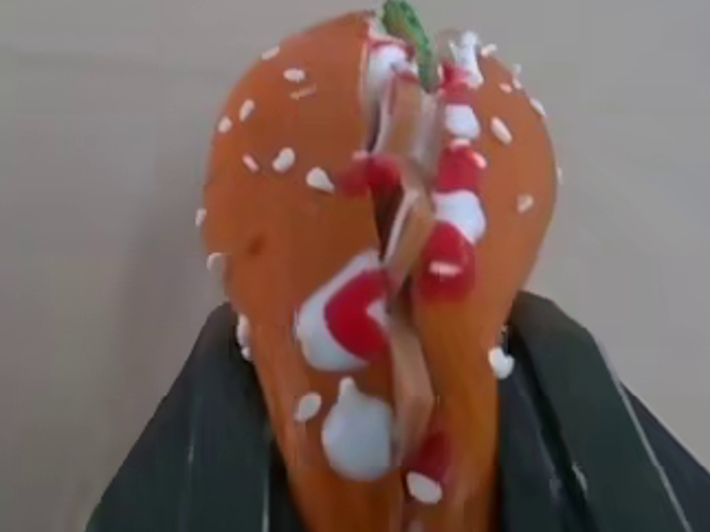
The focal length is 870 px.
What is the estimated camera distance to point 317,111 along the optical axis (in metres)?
0.078

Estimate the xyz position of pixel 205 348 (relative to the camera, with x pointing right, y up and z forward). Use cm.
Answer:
(-1.4, -0.7, 7.8)

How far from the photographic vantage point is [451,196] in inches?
2.86

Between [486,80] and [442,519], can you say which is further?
[486,80]

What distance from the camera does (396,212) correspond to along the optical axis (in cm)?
7.1

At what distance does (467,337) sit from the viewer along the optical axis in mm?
67

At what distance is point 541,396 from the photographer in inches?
2.81

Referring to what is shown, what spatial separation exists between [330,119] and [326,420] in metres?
0.028

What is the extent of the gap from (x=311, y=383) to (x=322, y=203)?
15mm

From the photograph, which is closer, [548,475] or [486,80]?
[548,475]

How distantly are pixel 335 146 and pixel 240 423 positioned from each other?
2.5 centimetres

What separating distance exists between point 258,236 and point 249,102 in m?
0.016

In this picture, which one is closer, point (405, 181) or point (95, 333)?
point (405, 181)

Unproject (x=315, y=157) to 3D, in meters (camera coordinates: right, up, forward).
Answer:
(-0.004, 0.009, 0.075)

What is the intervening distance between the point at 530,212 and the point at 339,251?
0.071ft

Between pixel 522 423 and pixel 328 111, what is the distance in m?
0.032

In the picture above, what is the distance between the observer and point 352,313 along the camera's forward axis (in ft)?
0.215

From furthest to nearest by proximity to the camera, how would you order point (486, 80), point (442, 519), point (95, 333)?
point (95, 333)
point (486, 80)
point (442, 519)

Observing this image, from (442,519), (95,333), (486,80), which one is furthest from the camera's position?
(95,333)

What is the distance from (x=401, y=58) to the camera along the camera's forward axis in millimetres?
87

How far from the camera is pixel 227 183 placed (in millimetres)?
78

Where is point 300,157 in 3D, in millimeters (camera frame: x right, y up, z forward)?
(-5, 9, 75)

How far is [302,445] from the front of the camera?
0.063 metres
